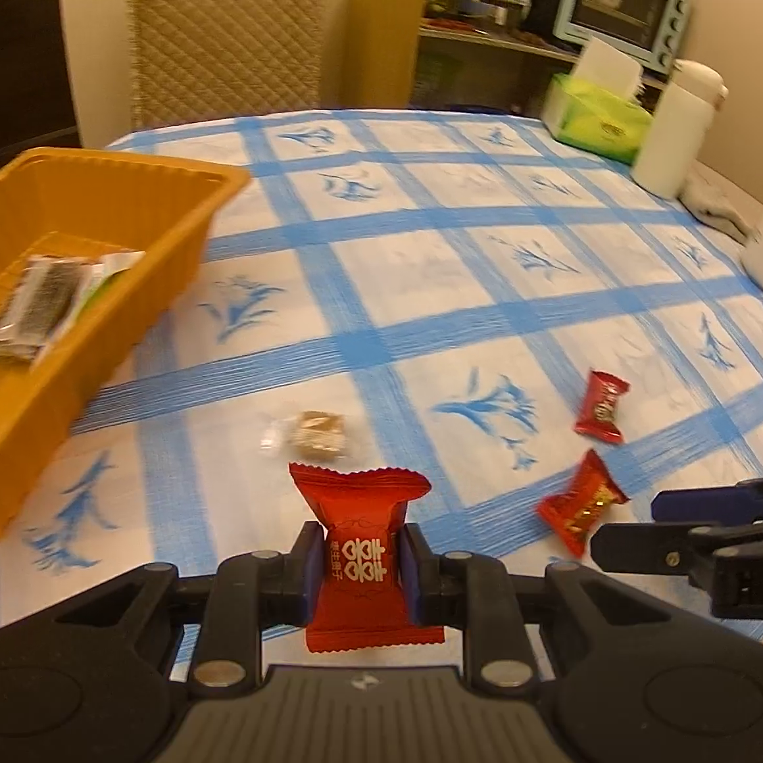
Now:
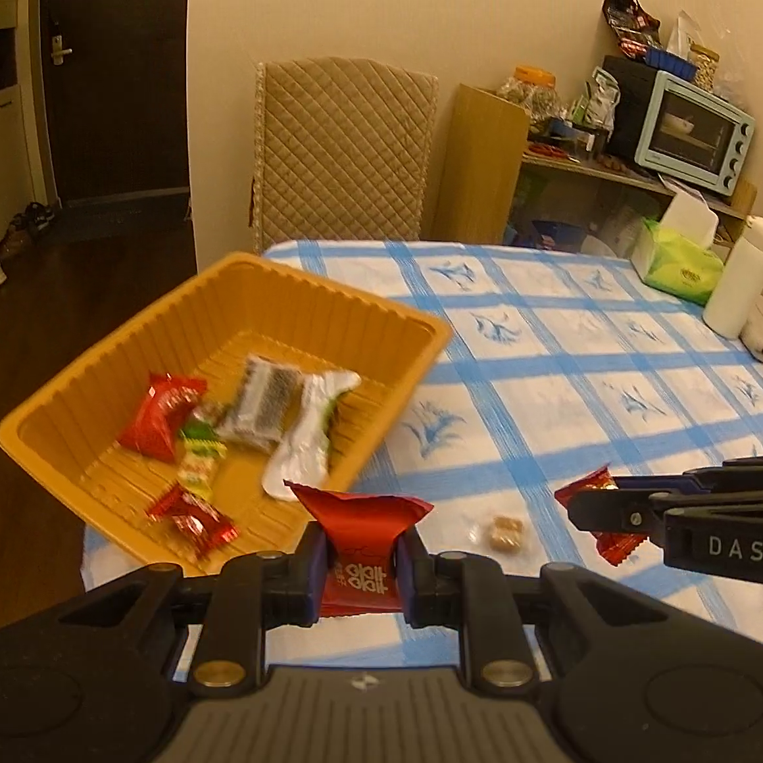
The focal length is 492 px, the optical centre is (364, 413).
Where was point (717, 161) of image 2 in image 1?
[650, 37]
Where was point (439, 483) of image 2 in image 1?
[235, 373]
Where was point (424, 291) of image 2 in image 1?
[267, 158]
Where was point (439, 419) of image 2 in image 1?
[250, 294]
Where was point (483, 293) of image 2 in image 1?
[341, 153]
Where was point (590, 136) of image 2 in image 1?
[501, 9]
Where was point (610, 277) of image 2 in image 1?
[514, 133]
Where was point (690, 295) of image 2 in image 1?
[614, 152]
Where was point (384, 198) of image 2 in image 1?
[274, 92]
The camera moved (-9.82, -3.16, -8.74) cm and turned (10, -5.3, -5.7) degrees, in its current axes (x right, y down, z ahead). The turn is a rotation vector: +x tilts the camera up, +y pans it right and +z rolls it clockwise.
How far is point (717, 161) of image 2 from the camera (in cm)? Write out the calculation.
In image 1: (650, 37)
Lens distortion: too large to triangulate
Depth by eye ≈ 106.3 cm
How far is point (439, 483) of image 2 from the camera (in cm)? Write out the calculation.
In image 1: (235, 373)
Lens distortion: small
With the camera's turn undone = (235, 373) rotated by (-10, 5.3, 5.7) degrees = (283, 449)
Disparity in x = 283 − 439 = -156 px
Pixels from centre = 283 − 364 = -81 px
Depth = (focal length × move right − pixels from centre × move ahead) / disparity = (492 × (-9.82) − (-81) × (-8.74)) / (-156) = (-4831.44 − 707.94) / (-156) = -5539.38 / (-156) = 35.5 cm
